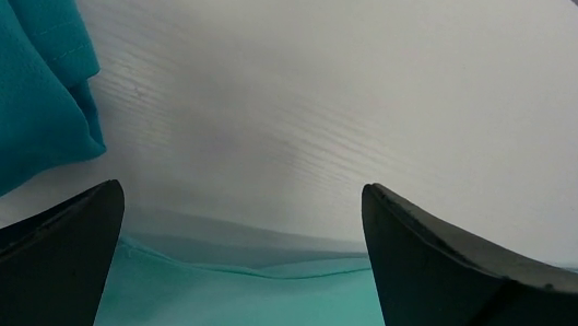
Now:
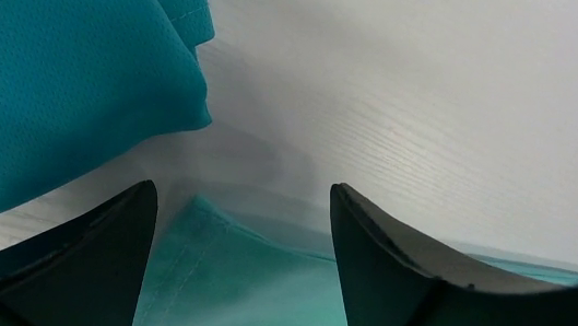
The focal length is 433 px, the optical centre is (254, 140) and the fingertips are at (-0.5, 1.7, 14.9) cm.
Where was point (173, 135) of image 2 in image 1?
[65, 167]
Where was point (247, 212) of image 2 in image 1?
[151, 234]
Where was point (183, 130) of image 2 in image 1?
[75, 161]
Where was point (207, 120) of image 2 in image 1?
[99, 150]
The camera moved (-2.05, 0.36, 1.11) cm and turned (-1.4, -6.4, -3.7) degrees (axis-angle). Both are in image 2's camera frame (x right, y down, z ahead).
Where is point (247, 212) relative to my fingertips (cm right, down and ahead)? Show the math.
Same point in image 1: (151, 234)
Lens distortion: small
Without the rotation = (151, 234) rotated by (1.4, 6.4, 3.7) degrees = (196, 216)
Shift in x = 196 - 247 = -51 px
Pixels from centre = 196 - 254 = -58 px
Depth = (focal length * move right - pixels from centre * move ahead) / shift = (433 * (-2.05) - (-58) * 1.11) / (-51) = (-887.65 - (-64.38)) / (-51) = -823.27 / (-51) = 16.1 cm
Right of the camera = (x - centre x) * depth / focal length = (247 - 254) * 16.1 / 433 = -0.3 cm
Down from the camera = (y - centre y) * depth / focal length = (212 - 140) * 16.1 / 433 = 2.7 cm
Offset = (right, down, depth) - fingertips = (-0.3, 2.7, 16.1) - (-0.5, 1.7, 14.9) = (0.2, 1.0, 1.2) cm
Would closing now pinch that exact spot? maybe
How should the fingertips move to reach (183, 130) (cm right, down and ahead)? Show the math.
Same point in image 1: (75, 161)
Lens distortion: small
Without the rotation = (75, 161) rotated by (1.4, 6.4, 3.7) degrees = (129, 140)
Shift in x = 129 - 183 = -54 px
Pixels from centre = 129 - 254 = -125 px
Depth = (focal length * move right - pixels from centre * move ahead) / shift = (433 * (-2.05) - (-125) * 1.11) / (-54) = (-887.65 - (-138.75)) / (-54) = -748.9 / (-54) = 13.9 cm
Right of the camera = (x - centre x) * depth / focal length = (183 - 254) * 13.9 / 433 = -2.3 cm
Down from the camera = (y - centre y) * depth / focal length = (130 - 140) * 13.9 / 433 = -0.3 cm
Offset = (right, down, depth) - fingertips = (-2.3, -0.3, 13.9) - (-0.5, 1.7, 14.9) = (-1.8, -2.0, -1.0) cm
Would closing now pinch that exact spot? no
